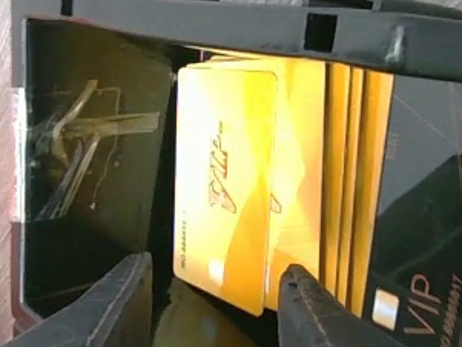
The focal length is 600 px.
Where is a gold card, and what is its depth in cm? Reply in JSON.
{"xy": [226, 105], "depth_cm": 21.7}
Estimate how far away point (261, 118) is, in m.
0.20
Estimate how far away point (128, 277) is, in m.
0.13
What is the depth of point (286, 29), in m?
0.12
